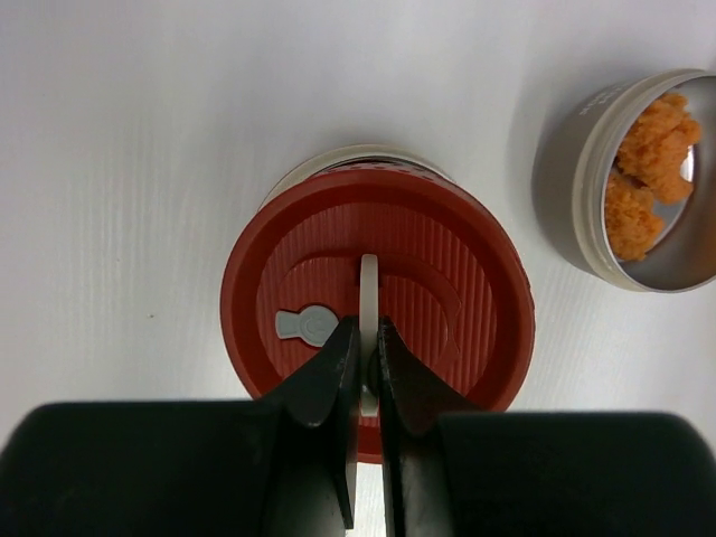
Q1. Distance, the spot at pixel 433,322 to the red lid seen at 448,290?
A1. Straight line: 0.013 m.

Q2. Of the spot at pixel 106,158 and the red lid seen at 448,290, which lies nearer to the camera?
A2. The red lid seen at 448,290 sits closer.

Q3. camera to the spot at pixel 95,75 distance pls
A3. It's 0.199 m away.

